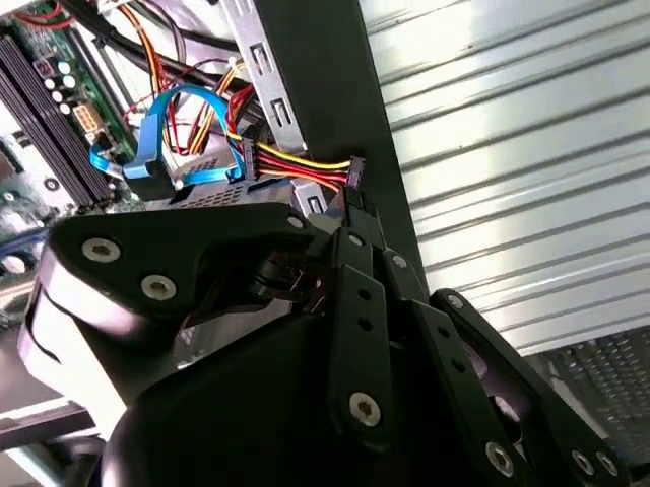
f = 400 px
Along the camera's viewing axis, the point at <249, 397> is 7 cm out.
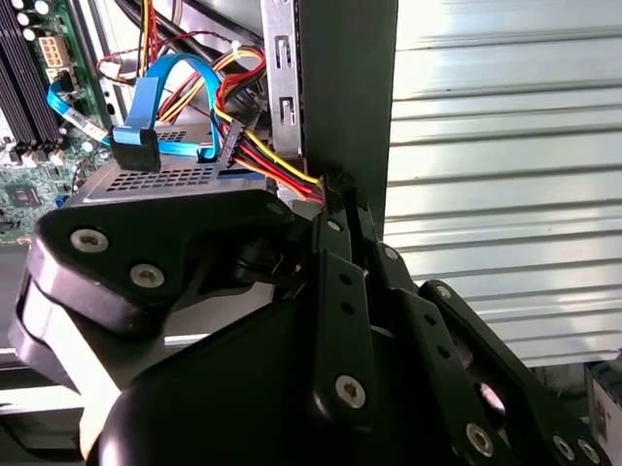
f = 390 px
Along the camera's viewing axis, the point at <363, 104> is 15 cm out.
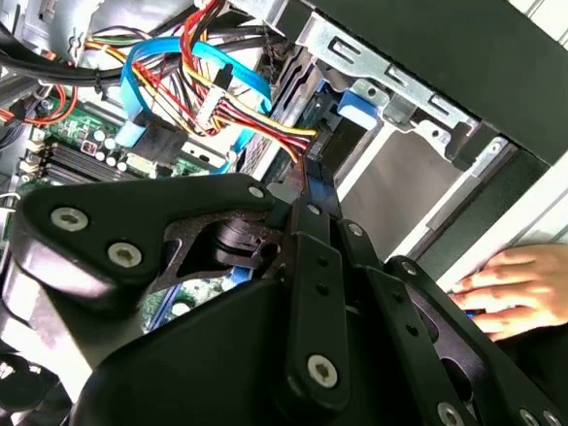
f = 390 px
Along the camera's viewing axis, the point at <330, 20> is 13 cm out.
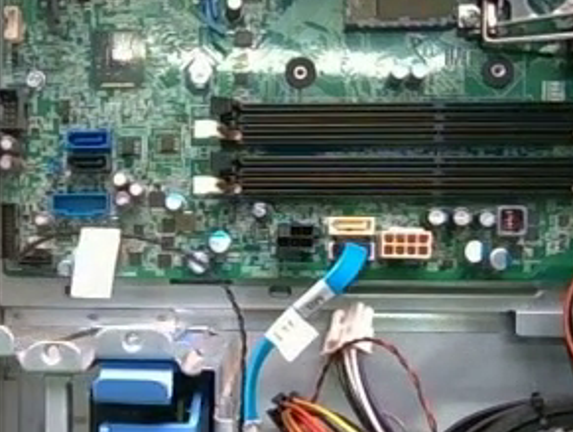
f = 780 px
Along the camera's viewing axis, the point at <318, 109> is 31 cm out.
